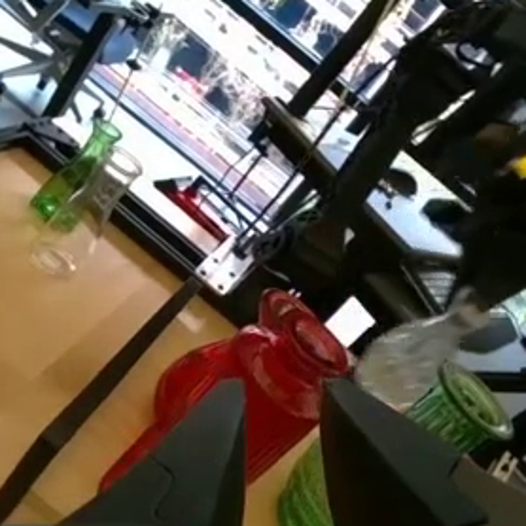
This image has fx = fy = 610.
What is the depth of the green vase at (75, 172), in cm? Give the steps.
Real size: about 14.0 cm
Opposite edges: (40, 216), (115, 125)
Apparent size = sqrt((115 - 40)^2 + (216 - 125)^2) = 118 px
Depth = focal length * real size / apparent size = 610 * 14.0 / 118 = 72.4 cm
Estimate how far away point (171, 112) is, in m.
3.522
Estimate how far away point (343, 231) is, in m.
0.752
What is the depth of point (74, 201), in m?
0.699
